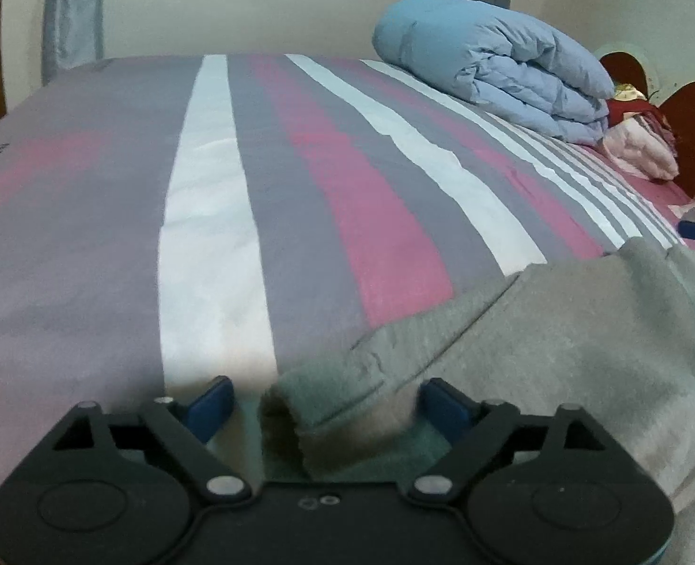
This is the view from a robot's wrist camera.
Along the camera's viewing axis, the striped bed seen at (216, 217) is 0.185 m out.
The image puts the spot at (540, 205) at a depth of 0.295 m.
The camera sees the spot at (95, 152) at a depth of 0.226 m.
